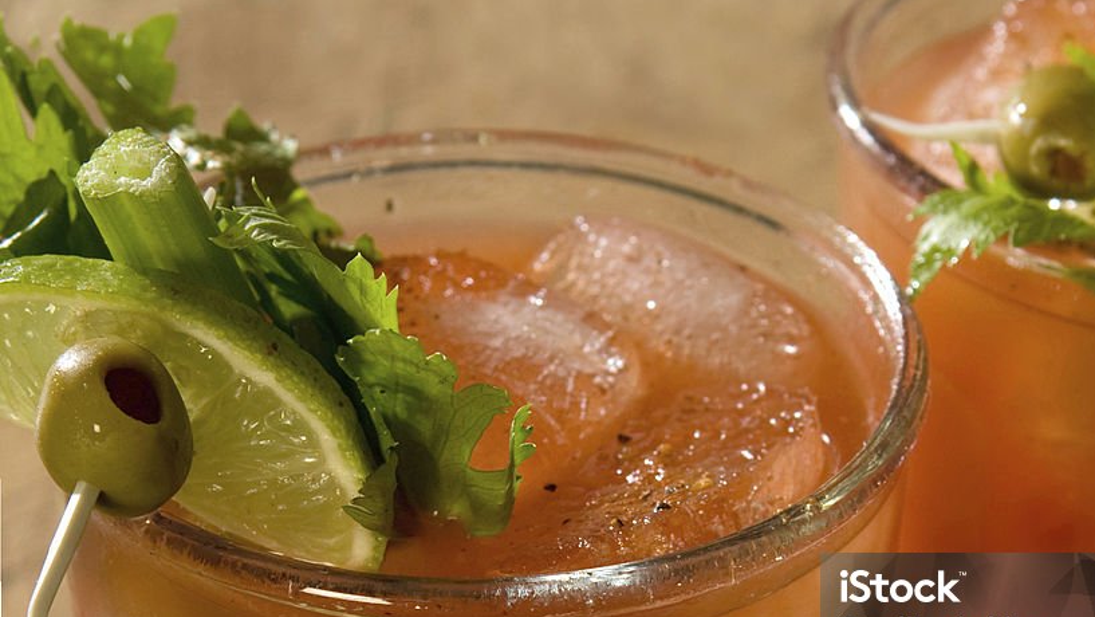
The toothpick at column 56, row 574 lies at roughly 11.4 in from the camera.
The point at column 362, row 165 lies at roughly 14.5 in from the camera.
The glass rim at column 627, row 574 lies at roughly 11.7 in from the camera.
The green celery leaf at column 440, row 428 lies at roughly 12.0 in from the camera.
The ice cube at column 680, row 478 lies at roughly 12.6 in from the camera.
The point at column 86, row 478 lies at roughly 11.5 in from the camera.
